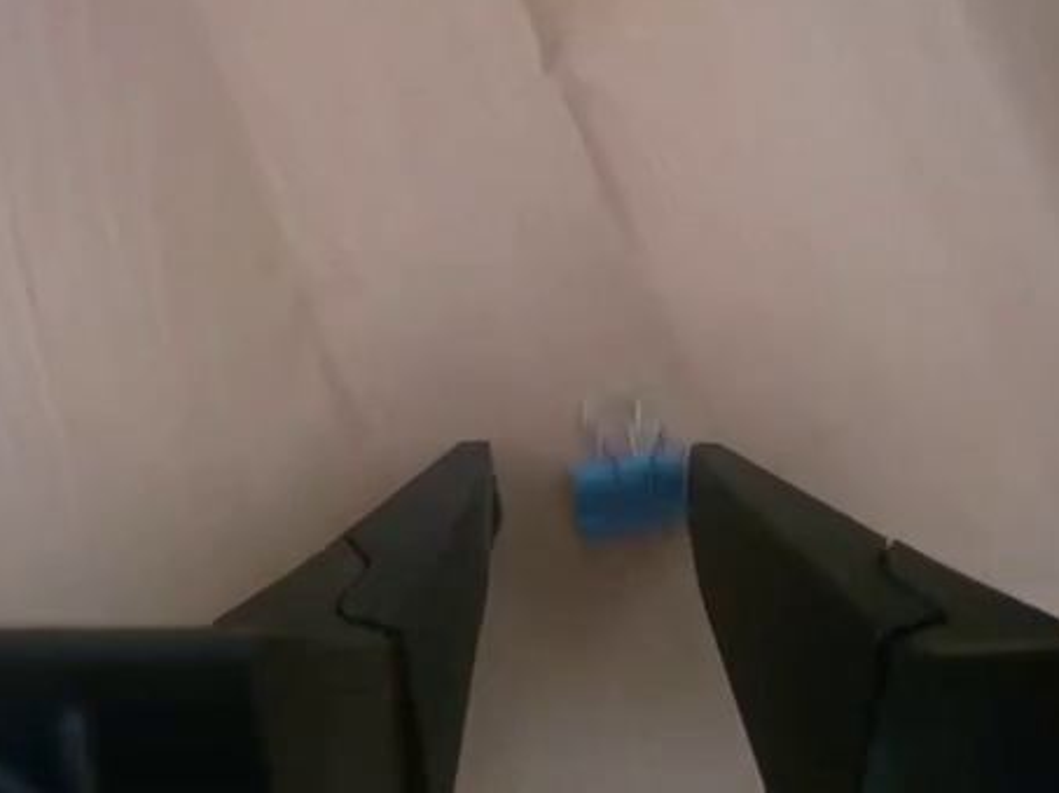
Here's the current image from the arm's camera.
1. Find the distance between the small blue binder clip and the camera.
(1) 10 centimetres
(2) 20 centimetres
(3) 39 centimetres
(1) 10 centimetres
